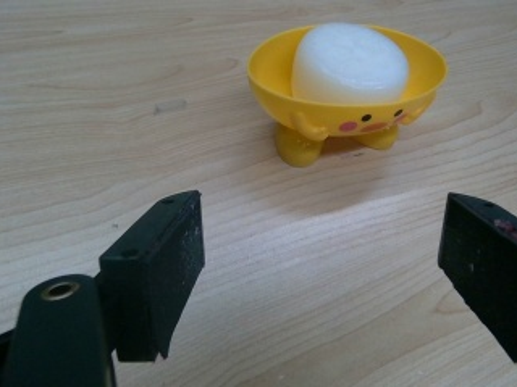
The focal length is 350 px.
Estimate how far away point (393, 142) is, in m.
0.244
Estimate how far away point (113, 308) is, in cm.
6.6
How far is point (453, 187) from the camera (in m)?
0.235
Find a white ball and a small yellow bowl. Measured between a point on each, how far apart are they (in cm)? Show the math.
White ball: at (351, 66), depth ≈ 18.6 cm
Small yellow bowl: at (312, 121), depth ≈ 18.6 cm
Difference in the image plane ≈ 3.6 cm
Depth difference = 18.6 - 18.6 = 0.0 cm
Distance = √(difference in the image plane² + depth difference²) = √(3.6² + 0.0²) = 3.6 cm
